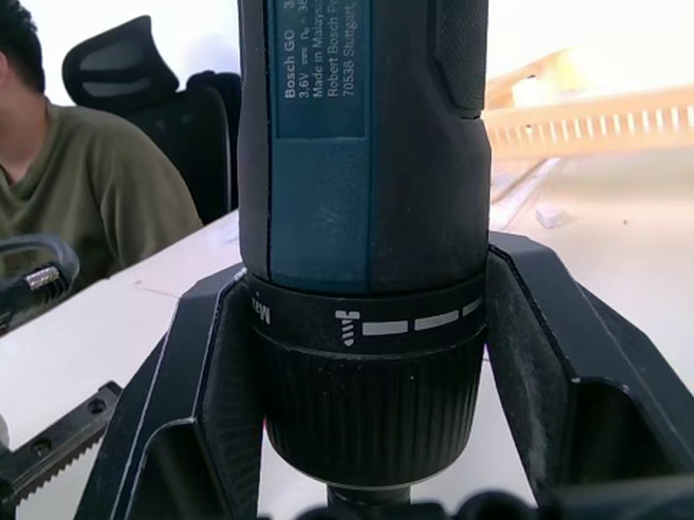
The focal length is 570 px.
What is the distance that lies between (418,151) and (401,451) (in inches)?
1.74

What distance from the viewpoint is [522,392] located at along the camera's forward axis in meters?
0.075

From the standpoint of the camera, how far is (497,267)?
82mm

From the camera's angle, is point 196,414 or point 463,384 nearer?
point 196,414

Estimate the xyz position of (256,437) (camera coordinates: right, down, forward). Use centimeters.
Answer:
(-1.3, 2.6, 8.2)

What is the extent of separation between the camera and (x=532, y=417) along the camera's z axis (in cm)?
7.1

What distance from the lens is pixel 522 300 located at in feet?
0.243

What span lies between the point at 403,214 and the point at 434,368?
2.3cm

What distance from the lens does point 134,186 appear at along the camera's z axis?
895 millimetres

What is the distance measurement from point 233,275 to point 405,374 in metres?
0.030

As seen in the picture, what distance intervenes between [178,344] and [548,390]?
0.045 meters

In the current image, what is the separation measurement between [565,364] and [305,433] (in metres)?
0.040

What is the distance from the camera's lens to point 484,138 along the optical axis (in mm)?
78

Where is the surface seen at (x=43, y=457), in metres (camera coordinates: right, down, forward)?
(-0.077, 0.050, 0.137)

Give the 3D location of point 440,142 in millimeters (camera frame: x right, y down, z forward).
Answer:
(12, -15, 72)

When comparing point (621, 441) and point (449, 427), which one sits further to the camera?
point (449, 427)

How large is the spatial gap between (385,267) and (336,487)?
0.128ft

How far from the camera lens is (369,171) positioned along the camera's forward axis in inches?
2.79

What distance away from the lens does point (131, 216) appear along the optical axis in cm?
89.7

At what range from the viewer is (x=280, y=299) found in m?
0.077
